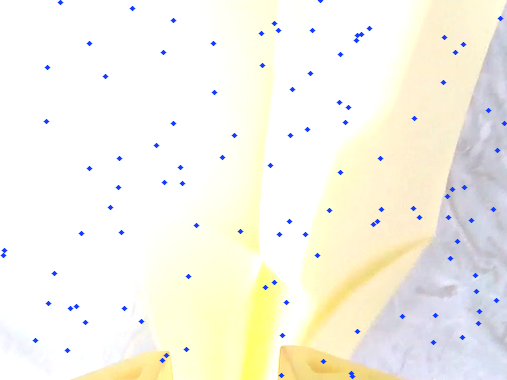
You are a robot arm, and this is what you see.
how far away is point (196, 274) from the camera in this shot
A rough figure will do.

around 5 in

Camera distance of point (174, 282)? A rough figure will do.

around 5 in

